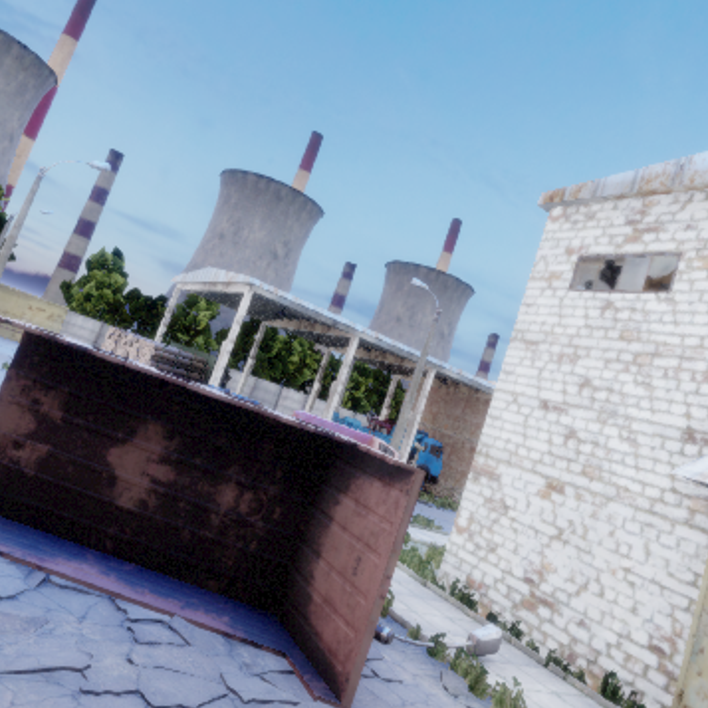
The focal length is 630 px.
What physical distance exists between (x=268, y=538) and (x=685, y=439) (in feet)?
28.1

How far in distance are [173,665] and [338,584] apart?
2398mm

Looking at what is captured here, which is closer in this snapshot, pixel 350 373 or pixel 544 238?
pixel 544 238

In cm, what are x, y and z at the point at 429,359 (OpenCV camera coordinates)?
(453, 22, 3828)

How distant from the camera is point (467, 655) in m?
11.2

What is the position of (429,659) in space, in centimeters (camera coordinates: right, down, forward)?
(131, 525, 1149)

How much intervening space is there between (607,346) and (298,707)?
35.8 ft

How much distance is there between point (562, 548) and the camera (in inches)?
576

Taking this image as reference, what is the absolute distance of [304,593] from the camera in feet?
32.5

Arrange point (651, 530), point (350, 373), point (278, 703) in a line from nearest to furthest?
1. point (278, 703)
2. point (651, 530)
3. point (350, 373)

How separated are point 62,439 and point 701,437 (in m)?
11.9

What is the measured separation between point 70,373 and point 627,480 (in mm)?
11298

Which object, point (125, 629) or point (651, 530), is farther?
point (651, 530)

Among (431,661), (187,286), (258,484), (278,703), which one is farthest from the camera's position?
(187,286)

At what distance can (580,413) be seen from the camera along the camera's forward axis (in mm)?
15317

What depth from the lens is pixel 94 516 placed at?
1047cm

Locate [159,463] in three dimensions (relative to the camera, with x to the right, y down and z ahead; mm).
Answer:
(-3198, 1755, 10585)

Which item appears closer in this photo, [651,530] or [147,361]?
[651,530]

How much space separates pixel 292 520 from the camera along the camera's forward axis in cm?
1064

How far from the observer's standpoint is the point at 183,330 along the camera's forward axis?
198ft

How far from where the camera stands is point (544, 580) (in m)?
14.7

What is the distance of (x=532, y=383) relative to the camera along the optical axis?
660 inches

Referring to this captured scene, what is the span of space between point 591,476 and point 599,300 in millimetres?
4366
